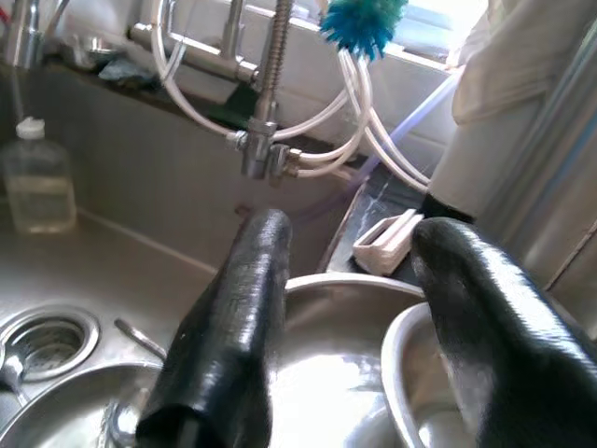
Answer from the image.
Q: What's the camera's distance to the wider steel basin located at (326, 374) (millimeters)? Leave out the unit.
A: 178
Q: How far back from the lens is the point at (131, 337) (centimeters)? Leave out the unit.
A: 45.6
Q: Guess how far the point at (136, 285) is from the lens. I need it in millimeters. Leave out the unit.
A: 524
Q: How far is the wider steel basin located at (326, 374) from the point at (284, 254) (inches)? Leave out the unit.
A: 4.7
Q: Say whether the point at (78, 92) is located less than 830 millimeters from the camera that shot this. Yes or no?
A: Yes
